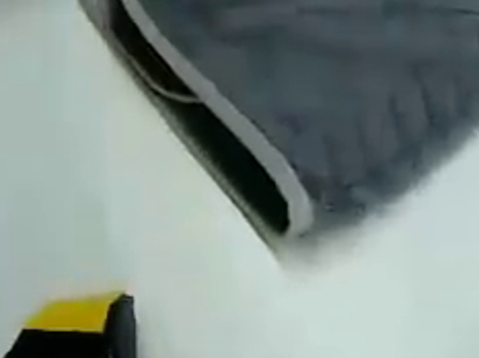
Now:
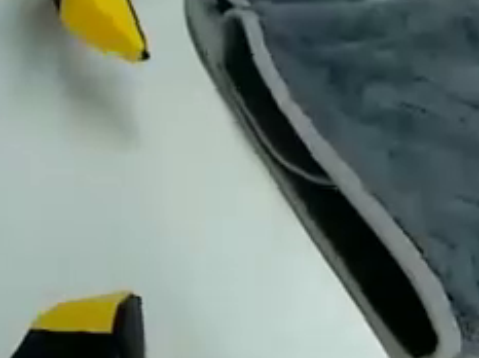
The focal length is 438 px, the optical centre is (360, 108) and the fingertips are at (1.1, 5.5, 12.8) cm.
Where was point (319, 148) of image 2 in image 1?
[187, 73]
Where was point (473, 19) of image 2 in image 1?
out of view
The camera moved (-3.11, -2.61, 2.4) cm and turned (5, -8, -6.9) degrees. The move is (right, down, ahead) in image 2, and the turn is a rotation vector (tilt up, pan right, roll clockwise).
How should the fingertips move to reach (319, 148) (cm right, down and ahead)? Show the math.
Match in image 1: (187, 73)
Lens distortion: too large to triangulate
Estimated depth ≈ 14.2 cm
Right of the camera = (x - centre x) · depth / focal length = (319 - 360) · 14.2 / 438 = -1.3 cm
Down from the camera = (y - centre y) · depth / focal length = (148 - 108) · 14.2 / 438 = 1.3 cm
From the fingertips = (right, down, depth) - fingertips = (-1.3, 1.3, 14.2) - (1.1, 5.5, 12.8) = (-2.4, -4.2, 1.4) cm
If I closed now, would that point be between the fingertips? no
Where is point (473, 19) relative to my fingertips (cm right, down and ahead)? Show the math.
Match in image 1: out of view, so can't triangulate
Estimated depth ≈ 20.9 cm
Right of the camera ≈ 5.6 cm
Down from the camera ≈ -4.4 cm
From the fingertips = (right, down, depth) - fingertips = (5.6, -4.4, 20.9) - (1.1, 5.5, 12.8) = (4.5, -9.9, 8.1) cm
If I closed now, would that point be between the fingertips? no
